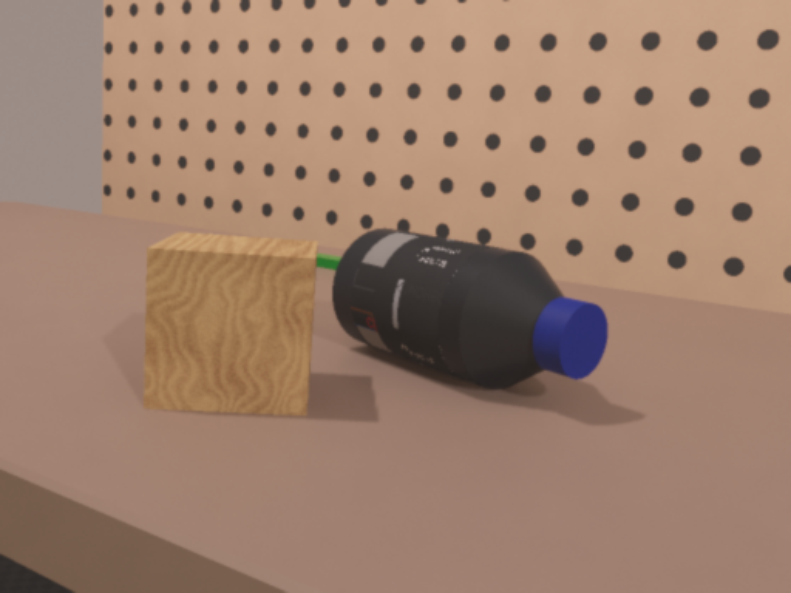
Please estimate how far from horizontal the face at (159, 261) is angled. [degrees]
90
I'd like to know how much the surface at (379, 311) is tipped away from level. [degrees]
83
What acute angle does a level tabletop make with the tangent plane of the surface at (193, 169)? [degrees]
90
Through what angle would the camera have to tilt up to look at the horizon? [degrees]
10
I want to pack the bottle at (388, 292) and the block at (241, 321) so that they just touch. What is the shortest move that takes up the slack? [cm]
3.0
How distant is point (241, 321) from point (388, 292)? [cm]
8.6
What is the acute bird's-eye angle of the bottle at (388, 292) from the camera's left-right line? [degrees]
50
